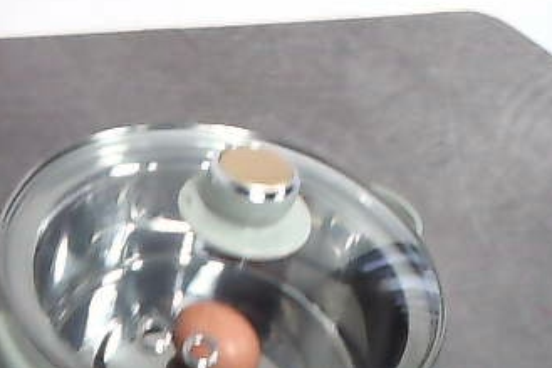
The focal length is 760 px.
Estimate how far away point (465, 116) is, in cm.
90.3
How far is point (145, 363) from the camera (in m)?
0.482
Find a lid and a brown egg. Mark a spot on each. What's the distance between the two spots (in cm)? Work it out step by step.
Lid: at (141, 224), depth ~ 45.8 cm
Brown egg: at (217, 343), depth ~ 44.0 cm
Offset across the image ~ 8.5 cm
Depth offset = 45.8 - 44.0 = 1.8 cm
Total distance = sqrt(offset across the image**2 + depth offset**2) = sqrt(8.5**2 + 1.8**2) = 8.7 cm
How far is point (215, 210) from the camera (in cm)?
38.0
